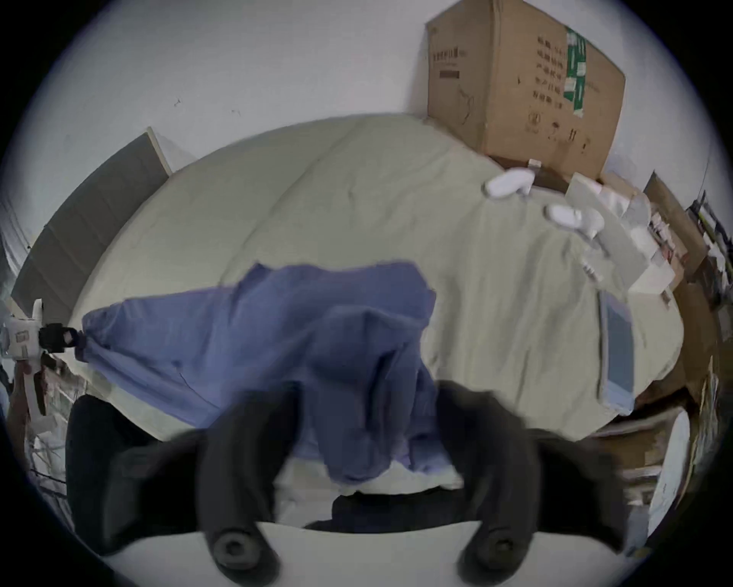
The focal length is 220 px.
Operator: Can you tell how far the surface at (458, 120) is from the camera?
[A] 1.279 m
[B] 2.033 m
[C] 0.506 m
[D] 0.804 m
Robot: [C]
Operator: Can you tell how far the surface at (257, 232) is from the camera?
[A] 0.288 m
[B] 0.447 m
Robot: [A]
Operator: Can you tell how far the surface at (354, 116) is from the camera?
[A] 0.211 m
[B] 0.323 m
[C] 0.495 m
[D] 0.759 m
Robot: [D]
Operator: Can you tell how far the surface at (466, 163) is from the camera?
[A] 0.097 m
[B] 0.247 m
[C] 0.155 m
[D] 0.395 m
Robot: [D]
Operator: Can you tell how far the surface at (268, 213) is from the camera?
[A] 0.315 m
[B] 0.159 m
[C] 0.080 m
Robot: [A]
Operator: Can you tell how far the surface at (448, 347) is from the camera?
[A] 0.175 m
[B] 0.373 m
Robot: [A]
